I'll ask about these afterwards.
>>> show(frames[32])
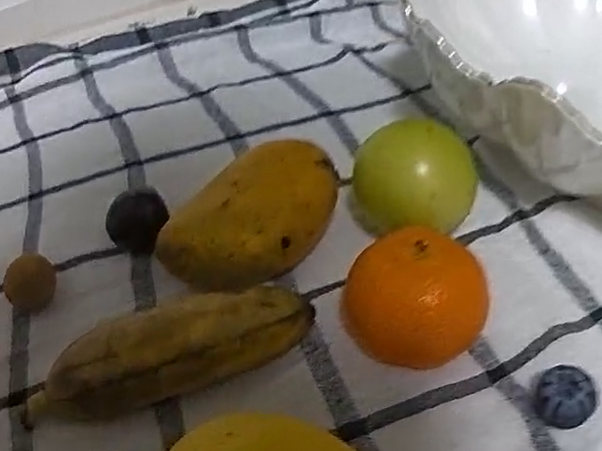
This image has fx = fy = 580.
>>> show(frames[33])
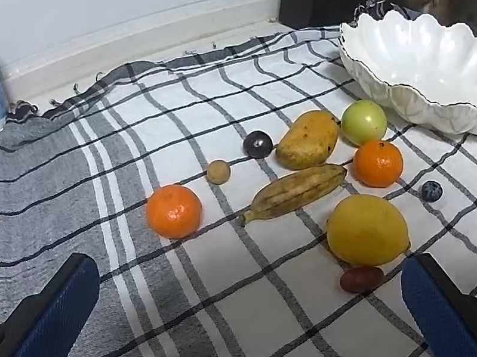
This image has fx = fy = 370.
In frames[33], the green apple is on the right.
